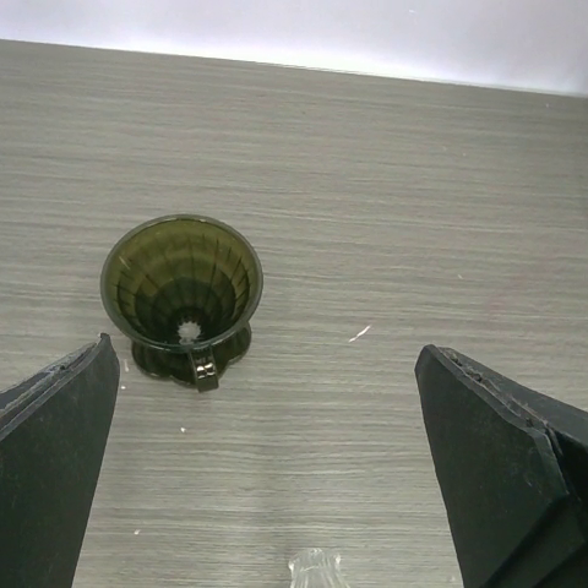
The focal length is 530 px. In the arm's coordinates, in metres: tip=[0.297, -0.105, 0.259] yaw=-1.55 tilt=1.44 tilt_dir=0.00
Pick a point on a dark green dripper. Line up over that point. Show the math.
Dark green dripper: pixel (183, 288)
Where the gripper would land: (235, 518)
Error right in the picture ≈ -0.048 m
Error up in the picture ≈ 0.158 m
Picture right, in the arm's axes = (cos(yaw), sin(yaw)) = (cos(-1.55), sin(-1.55)) = (0.021, -1.000)
Picture up, in the arm's axes = (-sin(yaw), cos(yaw)) = (1.000, 0.021)
Move = error right * picture right + error up * picture up = -0.048 * (0.021, -1.000) + 0.158 * (1.000, 0.021) = (0.157, 0.051) m
Target = tip + move = (0.297, -0.105) + (0.157, 0.051) = (0.454, -0.054) m
Length of the move = sqrt(0.157^2 + 0.051^2) = 0.165 m
Lined up before moving (within 0.02 m)? 0.165 >= 0.02, so no
